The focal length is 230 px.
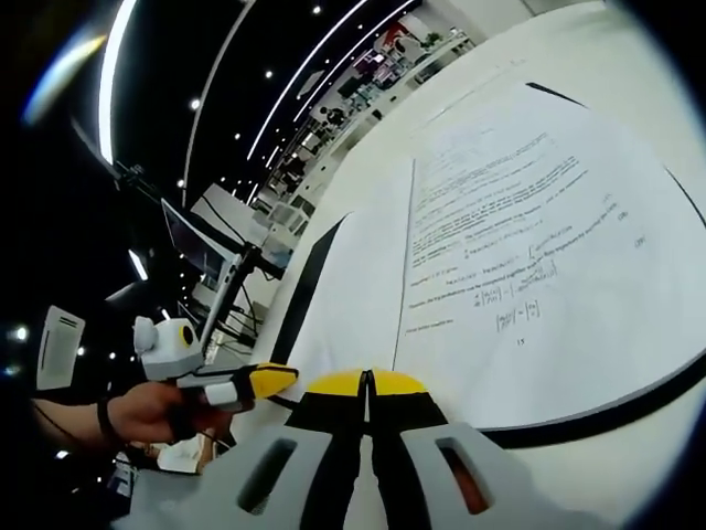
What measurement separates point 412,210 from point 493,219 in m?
0.10

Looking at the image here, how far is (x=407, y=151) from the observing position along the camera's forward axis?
34.7 cm

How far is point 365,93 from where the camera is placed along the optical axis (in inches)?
161.90

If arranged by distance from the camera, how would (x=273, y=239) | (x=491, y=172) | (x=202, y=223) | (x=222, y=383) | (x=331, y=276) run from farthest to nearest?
(x=273, y=239)
(x=202, y=223)
(x=331, y=276)
(x=222, y=383)
(x=491, y=172)

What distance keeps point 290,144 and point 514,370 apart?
5921mm

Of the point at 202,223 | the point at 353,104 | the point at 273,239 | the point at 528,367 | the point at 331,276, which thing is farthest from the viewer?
the point at 353,104

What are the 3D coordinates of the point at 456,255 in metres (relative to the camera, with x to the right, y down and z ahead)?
(0.058, -0.009, 0.135)

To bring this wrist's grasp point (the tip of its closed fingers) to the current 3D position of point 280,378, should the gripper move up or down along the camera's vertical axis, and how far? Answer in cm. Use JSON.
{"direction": "down", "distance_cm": 5.1}

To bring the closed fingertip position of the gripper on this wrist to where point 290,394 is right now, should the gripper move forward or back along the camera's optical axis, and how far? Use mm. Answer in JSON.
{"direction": "forward", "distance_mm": 91}

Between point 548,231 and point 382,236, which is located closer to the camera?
point 548,231

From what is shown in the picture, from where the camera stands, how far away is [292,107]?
4.59m

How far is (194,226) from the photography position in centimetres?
43.2

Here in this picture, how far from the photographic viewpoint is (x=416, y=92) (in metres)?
0.69

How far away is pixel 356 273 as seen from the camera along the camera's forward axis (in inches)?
9.53

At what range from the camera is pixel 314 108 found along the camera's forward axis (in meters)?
4.71

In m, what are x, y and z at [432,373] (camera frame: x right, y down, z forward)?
(0.035, 0.051, 0.104)

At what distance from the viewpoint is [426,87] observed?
0.60 metres

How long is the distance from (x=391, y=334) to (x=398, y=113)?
78.5 centimetres

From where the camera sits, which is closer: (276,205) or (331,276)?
(331,276)

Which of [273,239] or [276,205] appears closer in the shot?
[276,205]

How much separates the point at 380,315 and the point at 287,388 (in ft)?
0.50

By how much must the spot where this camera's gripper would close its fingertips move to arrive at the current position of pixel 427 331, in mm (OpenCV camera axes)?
(32, -28, -3)

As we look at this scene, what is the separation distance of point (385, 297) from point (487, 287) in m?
0.08

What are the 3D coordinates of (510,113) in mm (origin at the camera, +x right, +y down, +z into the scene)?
(146, -154, 155)

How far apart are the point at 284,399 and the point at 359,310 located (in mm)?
155

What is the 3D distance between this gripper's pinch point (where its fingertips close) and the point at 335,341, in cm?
8.0

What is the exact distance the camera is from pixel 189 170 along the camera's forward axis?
2863 mm
